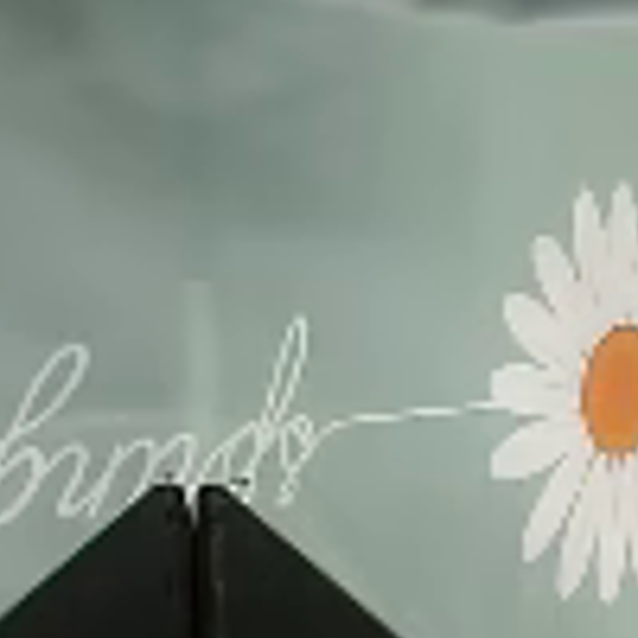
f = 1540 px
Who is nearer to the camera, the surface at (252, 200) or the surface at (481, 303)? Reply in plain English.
The surface at (252, 200) is in front.
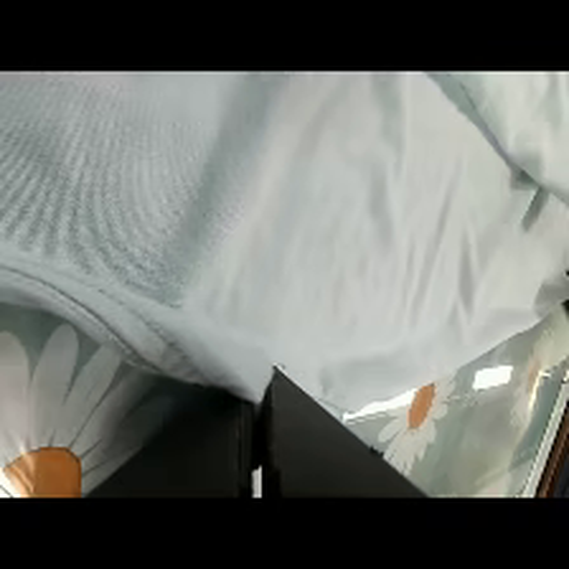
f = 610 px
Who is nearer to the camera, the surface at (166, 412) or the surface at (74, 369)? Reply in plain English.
The surface at (74, 369) is in front.
